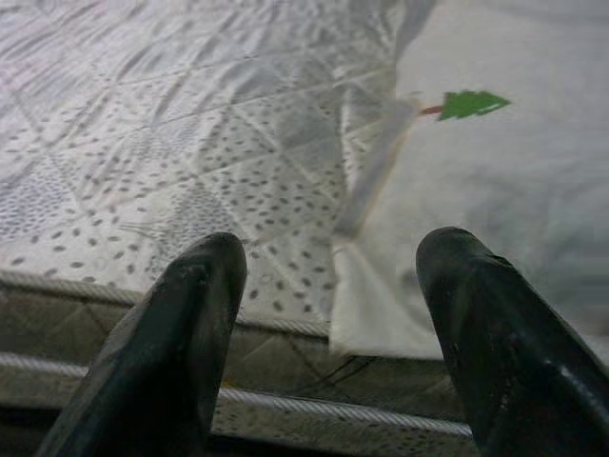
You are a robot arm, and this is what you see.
Work out how far pixel (507,187) is from the camera's viewpoint.
[A] 13.5cm
[B] 24.2cm

[B]

Of pixel (107,170) and pixel (110,347), which is a longer way from the camera?
[A] pixel (110,347)
[B] pixel (107,170)

[B]

What's the depth to pixel (121,234)?
[A] 18.0cm
[B] 31.1cm

[B]

does the camera sit more than 40cm from pixel (389,313)
[A] Yes
[B] No

[B]

Is pixel (505,414) at less than 10cm from the camera?
[A] No
[B] Yes

[B]

Distance of pixel (389,313) relative to pixel (107,170)?
[A] 7.3cm
[B] 3.7cm
[C] 14.4cm
[D] 28.3cm

[D]

